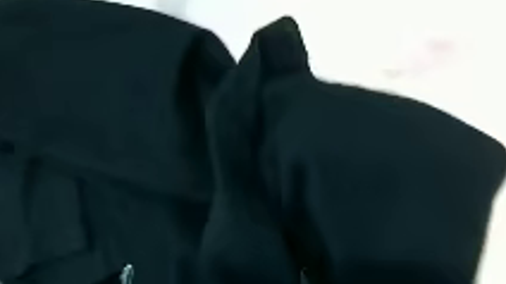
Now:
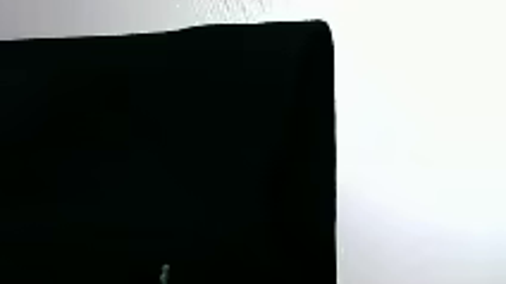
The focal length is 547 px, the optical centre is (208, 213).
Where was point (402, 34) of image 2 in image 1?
out of view
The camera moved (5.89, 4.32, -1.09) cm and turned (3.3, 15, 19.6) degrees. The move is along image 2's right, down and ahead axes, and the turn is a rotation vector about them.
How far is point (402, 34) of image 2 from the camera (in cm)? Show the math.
Match in image 1: out of view, so can't triangulate
Estimated depth ≈ 18.2 cm
